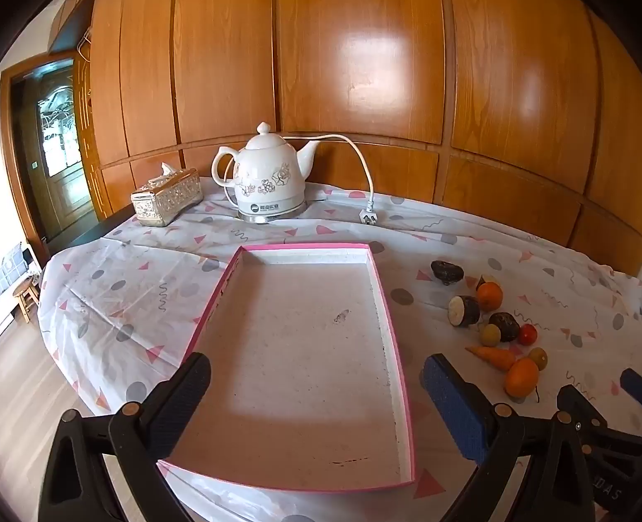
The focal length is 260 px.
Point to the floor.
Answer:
(19, 388)

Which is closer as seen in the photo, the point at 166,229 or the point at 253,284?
the point at 253,284

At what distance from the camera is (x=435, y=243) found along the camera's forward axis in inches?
15.80

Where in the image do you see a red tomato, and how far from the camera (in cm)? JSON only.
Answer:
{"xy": [528, 334], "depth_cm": 22.7}

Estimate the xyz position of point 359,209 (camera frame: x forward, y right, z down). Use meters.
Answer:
(0.536, 0.083, -0.111)

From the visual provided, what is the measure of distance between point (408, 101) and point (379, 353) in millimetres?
480

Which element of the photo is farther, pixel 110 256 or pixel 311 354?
pixel 110 256

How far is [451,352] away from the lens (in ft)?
0.773

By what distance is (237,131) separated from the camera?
23.70 inches

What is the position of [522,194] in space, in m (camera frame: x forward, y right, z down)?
(0.421, 0.446, -0.158)

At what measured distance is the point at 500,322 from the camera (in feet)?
0.804

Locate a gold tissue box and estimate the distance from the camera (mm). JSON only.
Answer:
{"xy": [166, 200], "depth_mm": 522}

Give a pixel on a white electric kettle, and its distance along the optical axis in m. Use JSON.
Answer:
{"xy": [271, 179], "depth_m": 0.458}

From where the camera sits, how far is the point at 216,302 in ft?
0.895

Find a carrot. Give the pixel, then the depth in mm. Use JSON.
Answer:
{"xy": [494, 357], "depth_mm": 213}

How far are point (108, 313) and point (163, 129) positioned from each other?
0.697 meters

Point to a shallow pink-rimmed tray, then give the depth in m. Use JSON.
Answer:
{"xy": [384, 305], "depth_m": 0.250}

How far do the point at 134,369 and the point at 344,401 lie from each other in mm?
227

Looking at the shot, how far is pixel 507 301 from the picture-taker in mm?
305

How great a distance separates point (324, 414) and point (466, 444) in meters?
0.148

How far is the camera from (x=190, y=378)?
8.2 cm

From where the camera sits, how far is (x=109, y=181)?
36.88 inches
